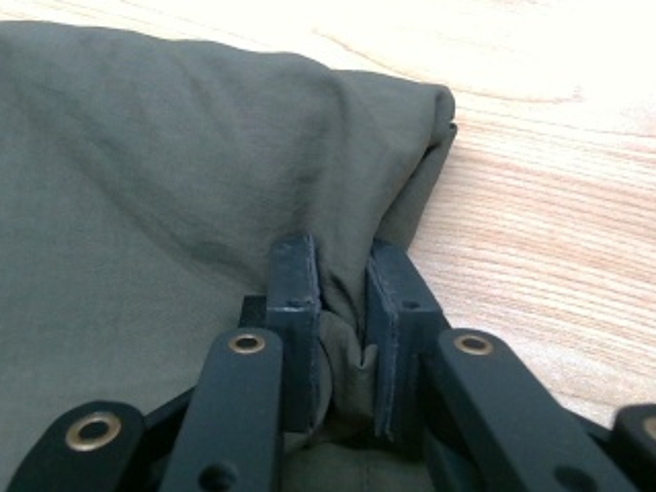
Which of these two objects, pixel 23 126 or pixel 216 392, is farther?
pixel 23 126

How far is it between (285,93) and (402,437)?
0.079m

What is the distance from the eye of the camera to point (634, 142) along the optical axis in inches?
5.82

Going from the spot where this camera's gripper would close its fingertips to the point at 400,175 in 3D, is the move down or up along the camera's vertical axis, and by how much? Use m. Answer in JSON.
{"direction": "up", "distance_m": 0.022}

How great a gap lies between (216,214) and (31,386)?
52 mm

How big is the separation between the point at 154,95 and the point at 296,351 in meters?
0.075

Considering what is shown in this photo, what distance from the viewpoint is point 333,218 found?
0.327 ft

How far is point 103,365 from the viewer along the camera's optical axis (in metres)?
0.089

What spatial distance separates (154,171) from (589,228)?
119mm

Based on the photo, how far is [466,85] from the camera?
159 millimetres

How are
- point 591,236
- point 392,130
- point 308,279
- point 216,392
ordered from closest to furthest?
point 216,392 < point 308,279 < point 392,130 < point 591,236

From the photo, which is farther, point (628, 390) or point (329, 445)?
point (628, 390)

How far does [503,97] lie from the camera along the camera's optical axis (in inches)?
6.14

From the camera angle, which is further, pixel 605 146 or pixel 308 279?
pixel 605 146

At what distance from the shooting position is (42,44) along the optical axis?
112 millimetres

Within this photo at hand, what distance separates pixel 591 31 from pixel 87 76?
0.176m

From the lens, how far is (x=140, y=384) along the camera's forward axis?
8.8cm

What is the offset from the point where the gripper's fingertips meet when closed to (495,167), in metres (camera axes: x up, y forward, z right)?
(0.031, 0.029, 0.051)

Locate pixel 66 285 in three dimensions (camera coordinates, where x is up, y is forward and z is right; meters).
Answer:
(-0.009, 0.095, -0.059)

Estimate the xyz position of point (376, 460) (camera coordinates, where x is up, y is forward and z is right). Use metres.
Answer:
(-0.039, 0.082, 0.009)

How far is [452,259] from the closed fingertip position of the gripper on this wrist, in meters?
0.036

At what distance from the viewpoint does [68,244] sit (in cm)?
9.9

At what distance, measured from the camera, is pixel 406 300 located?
0.257ft

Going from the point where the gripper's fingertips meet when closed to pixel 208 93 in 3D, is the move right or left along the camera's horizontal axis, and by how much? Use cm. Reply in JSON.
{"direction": "left", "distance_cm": 3.0}

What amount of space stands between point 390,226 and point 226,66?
0.059 meters

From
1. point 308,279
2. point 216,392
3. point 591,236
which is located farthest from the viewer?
point 591,236

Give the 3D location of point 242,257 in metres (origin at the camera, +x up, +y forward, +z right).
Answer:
(-0.003, 0.099, -0.019)
